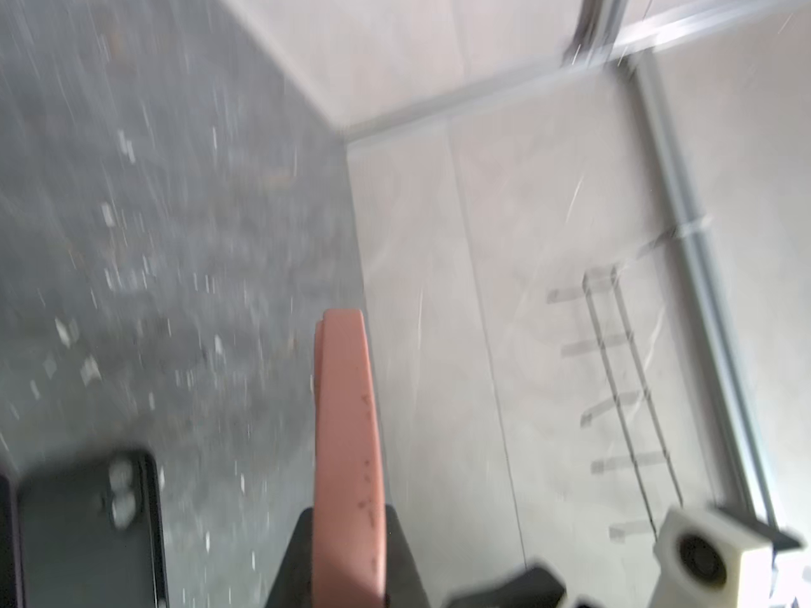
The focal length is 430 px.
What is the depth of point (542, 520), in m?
0.643
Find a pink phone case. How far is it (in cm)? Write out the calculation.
Pixel: (346, 434)
Endpoints: (314, 502), (383, 502)
Size in the image = 383 - 314 = 69 px
Physical size ≈ 1.2 cm
Depth = focal length · physical size / size in the image = 430 · 1.2 / 69 = 7.5 cm
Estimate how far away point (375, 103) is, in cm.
73.2
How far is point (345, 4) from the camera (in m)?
0.524
